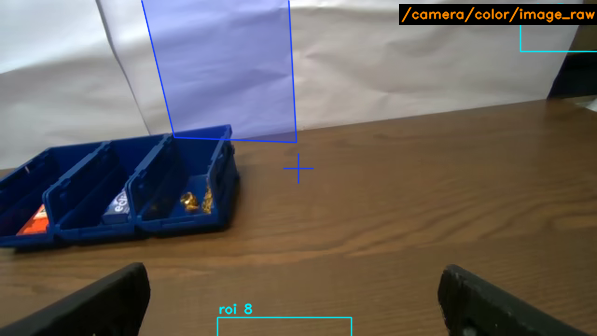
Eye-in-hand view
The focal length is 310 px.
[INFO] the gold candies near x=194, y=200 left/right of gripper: left
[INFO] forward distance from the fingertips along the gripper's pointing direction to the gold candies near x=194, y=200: 283 millimeters
